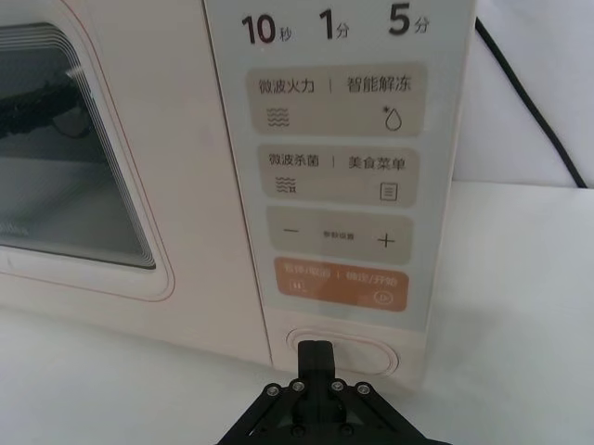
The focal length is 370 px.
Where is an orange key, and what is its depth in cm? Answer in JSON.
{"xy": [341, 285], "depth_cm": 16.1}
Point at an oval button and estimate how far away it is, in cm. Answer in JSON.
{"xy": [371, 352], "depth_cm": 17.9}
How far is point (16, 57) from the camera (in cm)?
15.3
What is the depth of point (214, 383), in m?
0.224
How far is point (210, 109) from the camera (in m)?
0.134
